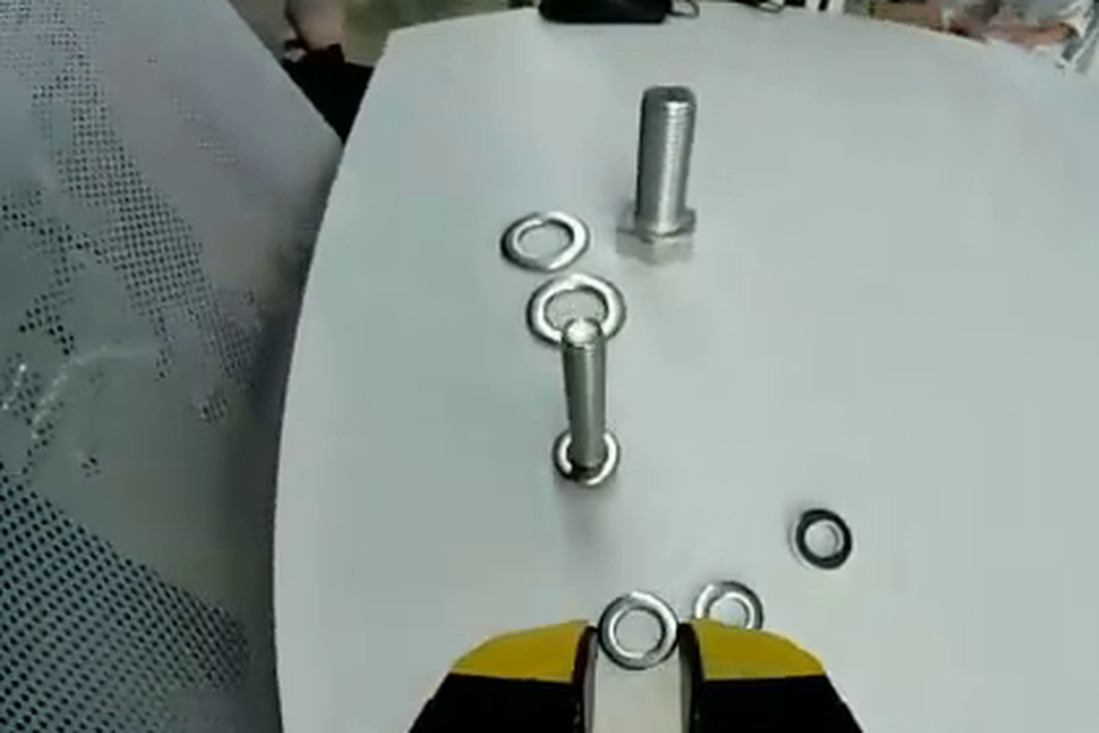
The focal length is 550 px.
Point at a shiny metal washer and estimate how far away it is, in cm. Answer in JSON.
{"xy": [531, 223], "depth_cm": 22.7}
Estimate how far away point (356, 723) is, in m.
0.116
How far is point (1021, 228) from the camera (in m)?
0.254
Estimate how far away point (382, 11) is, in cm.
267.8
